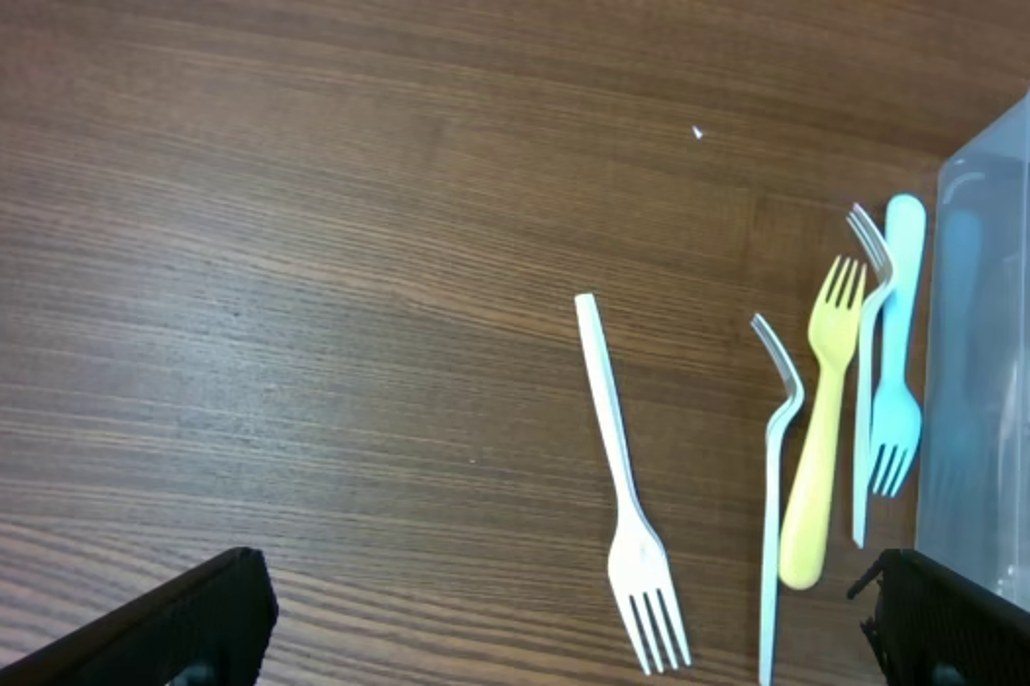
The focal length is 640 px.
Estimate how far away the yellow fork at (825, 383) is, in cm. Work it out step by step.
Actual span: about 16.7 cm
Edge pixels: (796, 589), (843, 257)
Span in pixels = sqrt((843 - 796)^2 + (589 - 257)^2) = 335 px
Depth = focal length * actual span / span in pixels = 640 * 16.7 / 335 = 31.9 cm
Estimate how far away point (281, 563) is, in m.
0.263
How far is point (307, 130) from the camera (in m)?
0.307
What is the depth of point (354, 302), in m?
0.291
